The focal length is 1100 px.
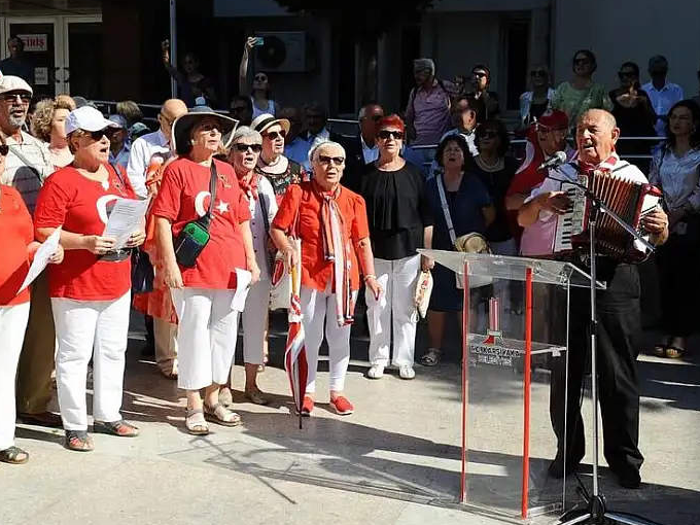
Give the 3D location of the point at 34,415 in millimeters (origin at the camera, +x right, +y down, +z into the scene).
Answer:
(-1903, 922, 6638)

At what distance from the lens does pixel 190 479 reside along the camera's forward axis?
18.4 feet

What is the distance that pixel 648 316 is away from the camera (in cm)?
976

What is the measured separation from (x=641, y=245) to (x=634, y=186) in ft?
0.97

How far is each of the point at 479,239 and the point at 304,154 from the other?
253cm

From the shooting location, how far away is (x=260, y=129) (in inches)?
300

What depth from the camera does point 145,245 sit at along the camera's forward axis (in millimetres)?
6935

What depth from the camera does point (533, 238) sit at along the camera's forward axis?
5.67m

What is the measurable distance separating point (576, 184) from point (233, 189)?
87.9 inches

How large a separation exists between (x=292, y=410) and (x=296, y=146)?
3202 millimetres

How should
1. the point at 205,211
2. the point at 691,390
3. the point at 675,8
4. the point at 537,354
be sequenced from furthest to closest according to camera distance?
the point at 675,8 → the point at 691,390 → the point at 205,211 → the point at 537,354

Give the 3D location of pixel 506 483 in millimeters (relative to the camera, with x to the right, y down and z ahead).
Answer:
(735, 1034, 5135)

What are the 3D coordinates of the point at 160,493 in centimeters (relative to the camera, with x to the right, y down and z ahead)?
(-93, 113, 540)

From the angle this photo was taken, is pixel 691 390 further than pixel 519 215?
Yes

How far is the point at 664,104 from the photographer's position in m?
12.3

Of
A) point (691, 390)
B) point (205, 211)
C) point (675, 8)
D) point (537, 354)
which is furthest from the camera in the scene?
point (675, 8)

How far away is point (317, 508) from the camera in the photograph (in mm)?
5224

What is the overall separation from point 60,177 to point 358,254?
6.73ft

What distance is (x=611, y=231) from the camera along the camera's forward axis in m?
5.14

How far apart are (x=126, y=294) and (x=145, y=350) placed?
101 inches

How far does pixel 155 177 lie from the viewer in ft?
24.6

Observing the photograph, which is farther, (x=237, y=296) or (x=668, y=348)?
(x=668, y=348)
